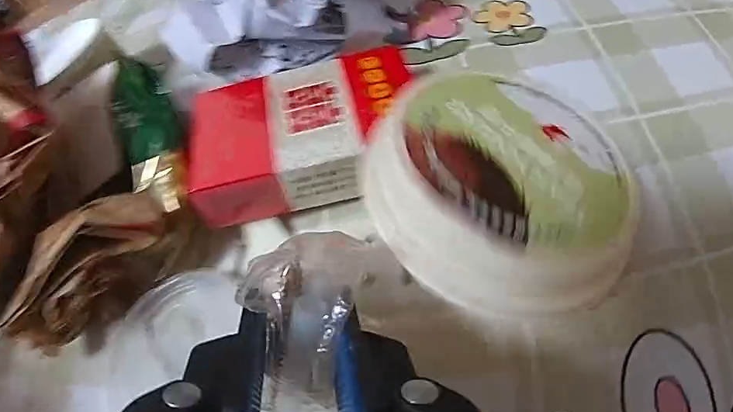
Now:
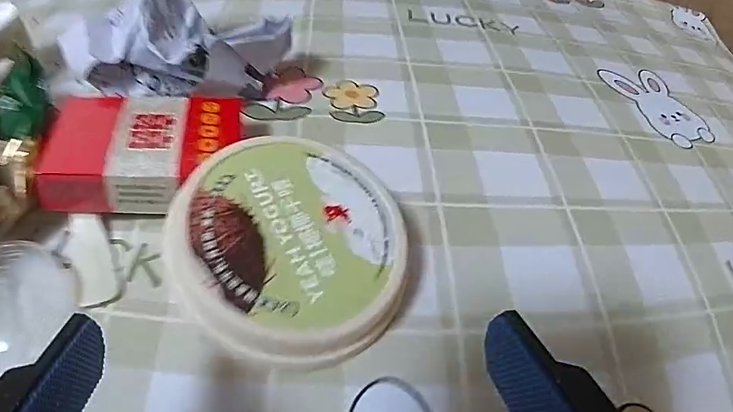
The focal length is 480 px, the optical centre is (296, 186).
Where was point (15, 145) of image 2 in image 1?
[152, 165]
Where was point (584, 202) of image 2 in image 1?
out of view
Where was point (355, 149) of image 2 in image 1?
[533, 71]
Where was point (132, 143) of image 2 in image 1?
[295, 127]
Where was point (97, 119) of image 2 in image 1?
[241, 109]
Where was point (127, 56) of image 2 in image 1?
[247, 31]
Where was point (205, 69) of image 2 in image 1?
[343, 23]
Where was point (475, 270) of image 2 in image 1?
[697, 184]
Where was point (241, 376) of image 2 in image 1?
[499, 368]
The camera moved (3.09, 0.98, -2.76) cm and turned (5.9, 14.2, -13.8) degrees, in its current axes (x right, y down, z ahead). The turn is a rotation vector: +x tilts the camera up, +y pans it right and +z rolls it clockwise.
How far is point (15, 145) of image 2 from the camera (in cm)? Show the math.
Same point in image 1: (152, 165)
Lens distortion: too large to triangulate
Estimated depth ≈ 19.1 cm
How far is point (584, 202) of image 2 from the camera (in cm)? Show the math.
Same point in image 1: out of view, so can't triangulate
Estimated depth ≈ 20.5 cm
